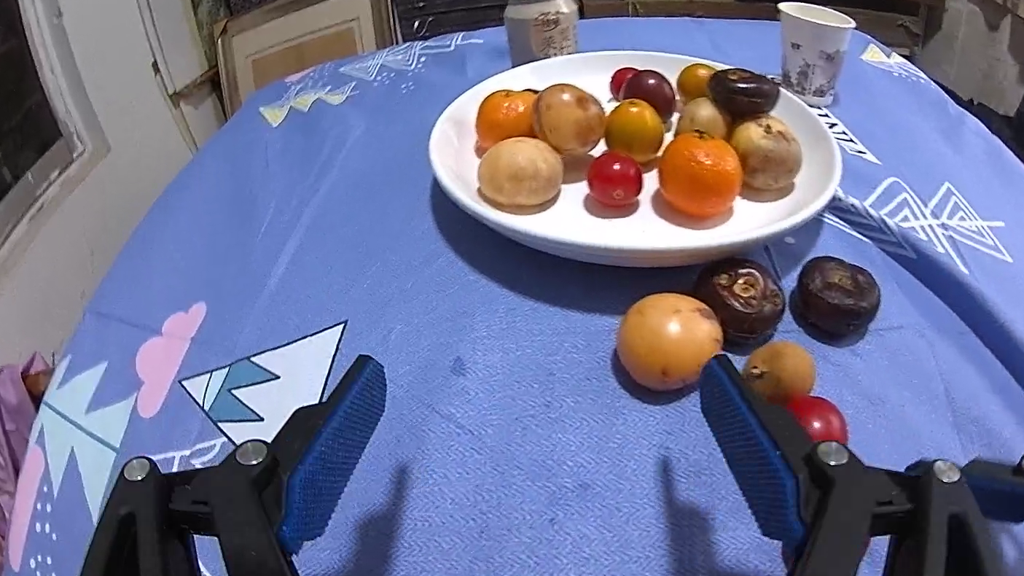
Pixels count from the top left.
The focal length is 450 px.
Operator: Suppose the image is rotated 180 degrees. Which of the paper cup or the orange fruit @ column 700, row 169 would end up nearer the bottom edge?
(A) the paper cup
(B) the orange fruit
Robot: (A)
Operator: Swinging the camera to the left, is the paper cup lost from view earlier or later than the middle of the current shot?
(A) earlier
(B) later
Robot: (A)
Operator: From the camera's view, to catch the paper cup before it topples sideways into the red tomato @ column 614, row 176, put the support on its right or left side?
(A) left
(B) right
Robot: (A)
